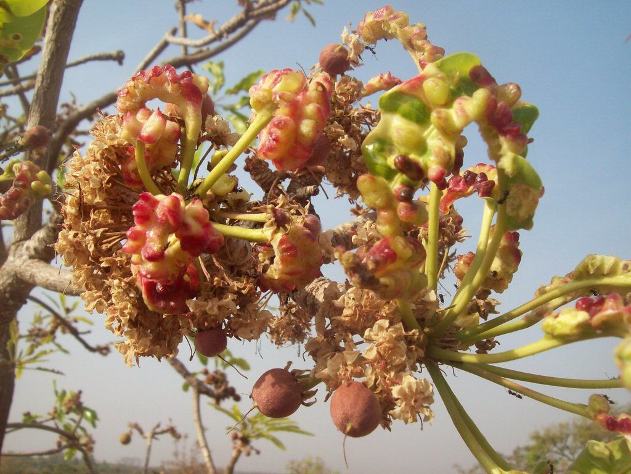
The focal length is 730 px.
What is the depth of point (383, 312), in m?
0.225
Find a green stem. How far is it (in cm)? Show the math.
Position in the image: (546, 378)
Edge pixels: (449, 363), (623, 386)
Size in the image = sqrt((623 - 449)^2 + (386 - 363)^2) = 176 px
True size ≈ 5.5 cm
Depth = focal length * true size / size in the image = 730 * 5.5 / 176 = 22.8 cm
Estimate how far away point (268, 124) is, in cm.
21.8
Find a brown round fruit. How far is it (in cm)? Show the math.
Position in the image: (355, 410)
Edge pixels: (342, 384), (367, 434)
Size in the image = sqrt((367 - 342)^2 + (434 - 384)^2) = 56 px
True size ≈ 1.6 cm
Depth = focal length * true size / size in the image = 730 * 1.6 / 56 = 20.9 cm
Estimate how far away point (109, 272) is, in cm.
23.3
